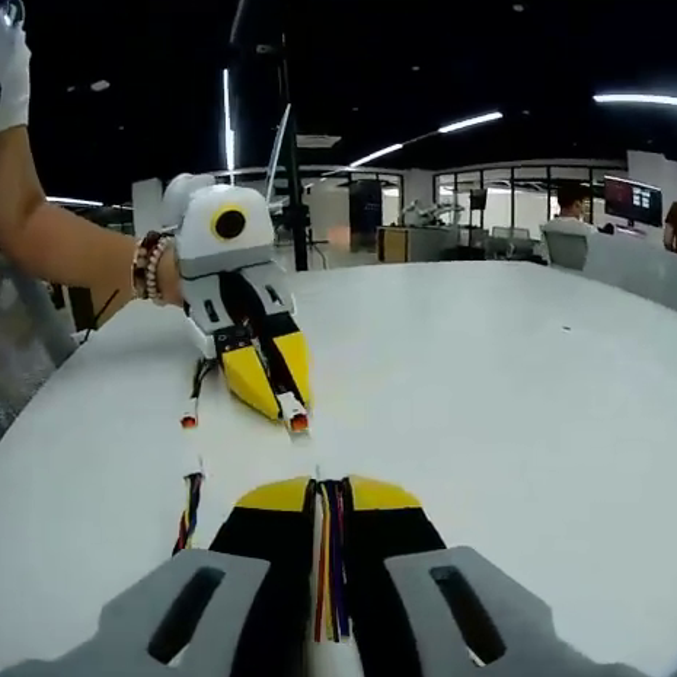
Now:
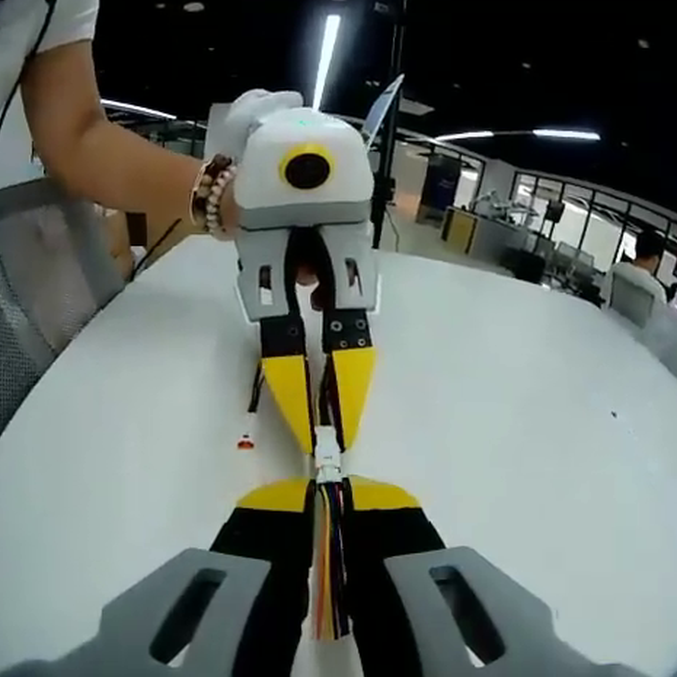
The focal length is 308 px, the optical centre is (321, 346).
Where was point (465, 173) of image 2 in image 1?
[386, 192]
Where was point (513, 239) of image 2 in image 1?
[447, 240]
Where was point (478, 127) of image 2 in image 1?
[386, 143]
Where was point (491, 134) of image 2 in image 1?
[400, 146]
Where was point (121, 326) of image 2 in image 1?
[78, 373]
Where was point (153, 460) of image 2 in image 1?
[109, 455]
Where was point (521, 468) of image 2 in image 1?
[475, 386]
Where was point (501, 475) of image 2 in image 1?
[453, 396]
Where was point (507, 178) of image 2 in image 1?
[426, 183]
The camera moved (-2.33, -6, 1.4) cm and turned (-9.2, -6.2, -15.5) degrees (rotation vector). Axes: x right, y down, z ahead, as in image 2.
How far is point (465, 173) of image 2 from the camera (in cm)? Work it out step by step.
In image 1: (386, 192)
Lens distortion: too large to triangulate
Estimated depth ≈ 477.1 cm
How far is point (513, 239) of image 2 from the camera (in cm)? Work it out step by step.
In image 1: (447, 240)
Lens distortion: too large to triangulate
Estimated depth ≈ 395.4 cm
